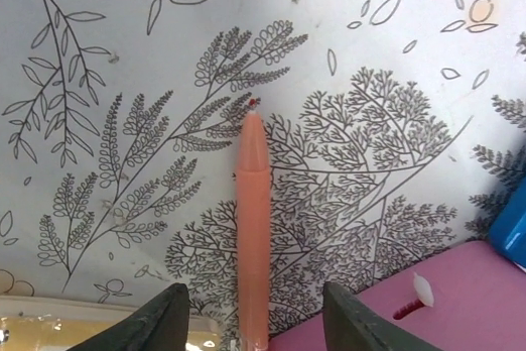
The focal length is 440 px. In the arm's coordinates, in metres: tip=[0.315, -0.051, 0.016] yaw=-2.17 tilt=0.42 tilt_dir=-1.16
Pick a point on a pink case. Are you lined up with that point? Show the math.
Pink case: at (497, 323)
Going straight down, the gripper lands at: (250, 279)
Gap right in the image ≈ 0.080 m
Gap up in the image ≈ -0.011 m
Image right, in the arm's axes = (cos(yaw), sin(yaw)) = (cos(-2.17), sin(-2.17)) = (-0.564, -0.826)
Image up, in the arm's axes = (-sin(yaw), cos(yaw)) = (0.826, -0.564)
Move = gap right * image right + gap up * image up = 0.080 * (-0.564, -0.826) + (-0.011) * (0.826, -0.564) = (-0.054, -0.060) m
Target = tip + move = (0.315, -0.051) + (-0.054, -0.060) = (0.261, -0.111) m
Distance to move = sqrt((-0.054)^2 + (-0.060)^2) = 0.081 m
Lined up (within 0.02 m)? 0.081 >= 0.02, so no
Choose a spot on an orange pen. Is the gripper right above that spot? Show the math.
Orange pen: at (254, 164)
Going straight down, the gripper lands at: (250, 279)
Gap right in the image ≈ 0.002 m
Gap up in the image ≈ 0.044 m
Image right, in the arm's axes = (cos(yaw), sin(yaw)) = (cos(-2.17), sin(-2.17)) = (-0.564, -0.826)
Image up, in the arm's axes = (-sin(yaw), cos(yaw)) = (0.826, -0.564)
Move = gap right * image right + gap up * image up = 0.002 * (-0.564, -0.826) + 0.044 * (0.826, -0.564) = (0.035, -0.026) m
Target = tip + move = (0.315, -0.051) + (0.035, -0.026) = (0.350, -0.077) m
Distance to move = sqrt(0.035^2 + (-0.026)^2) = 0.044 m
Lined up (within 0.02 m)? 0.044 >= 0.02, so no
